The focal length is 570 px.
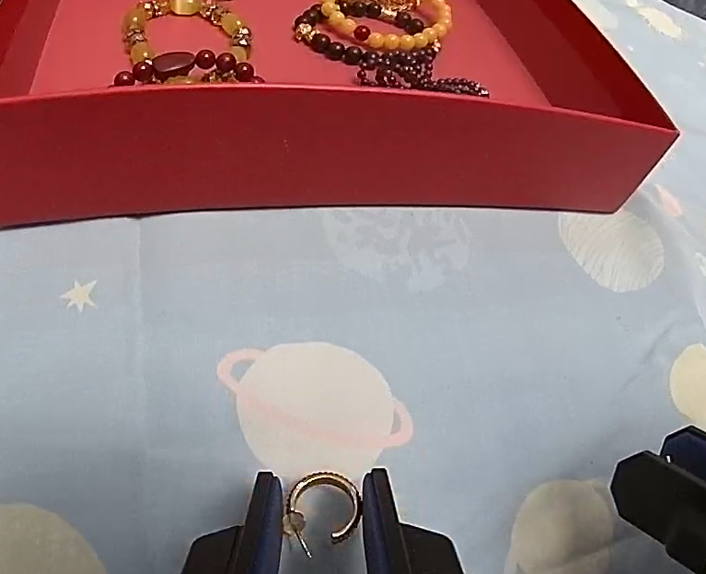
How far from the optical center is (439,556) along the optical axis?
88 millimetres

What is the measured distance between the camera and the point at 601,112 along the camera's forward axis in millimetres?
226

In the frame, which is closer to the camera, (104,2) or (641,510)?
(641,510)

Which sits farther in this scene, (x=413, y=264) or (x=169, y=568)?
(x=413, y=264)

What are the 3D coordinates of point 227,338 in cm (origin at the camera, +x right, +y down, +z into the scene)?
(-3.4, 1.4, 15.2)

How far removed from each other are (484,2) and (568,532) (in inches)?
11.29

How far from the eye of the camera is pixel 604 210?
8.66 inches

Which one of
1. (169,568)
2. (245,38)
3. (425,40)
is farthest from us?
(425,40)

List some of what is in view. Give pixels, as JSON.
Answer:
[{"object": "hoop earring", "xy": [324, 521]}]

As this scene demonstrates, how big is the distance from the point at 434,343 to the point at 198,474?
0.078 m

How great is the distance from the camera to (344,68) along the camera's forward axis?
0.238m

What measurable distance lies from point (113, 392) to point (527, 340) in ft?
0.411

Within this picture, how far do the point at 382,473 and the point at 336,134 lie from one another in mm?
94

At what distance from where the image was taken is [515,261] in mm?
194

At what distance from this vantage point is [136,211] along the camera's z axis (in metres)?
0.165

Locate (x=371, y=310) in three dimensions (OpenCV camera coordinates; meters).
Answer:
(0.005, 0.007, 0.168)

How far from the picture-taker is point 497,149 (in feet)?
0.582

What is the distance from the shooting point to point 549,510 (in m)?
0.144
